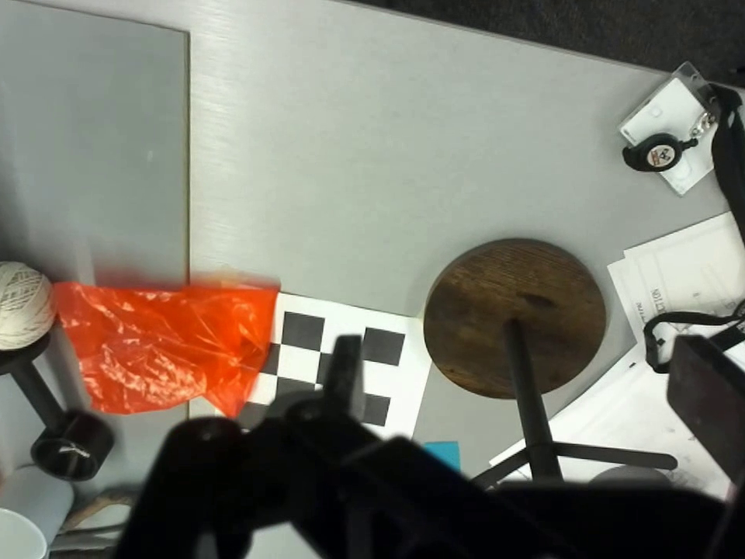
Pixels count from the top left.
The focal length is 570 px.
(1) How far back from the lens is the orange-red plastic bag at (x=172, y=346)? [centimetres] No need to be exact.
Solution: 56 centimetres
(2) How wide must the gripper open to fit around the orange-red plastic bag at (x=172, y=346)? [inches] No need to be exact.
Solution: 7 inches
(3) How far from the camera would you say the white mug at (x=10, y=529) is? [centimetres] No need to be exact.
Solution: 62 centimetres
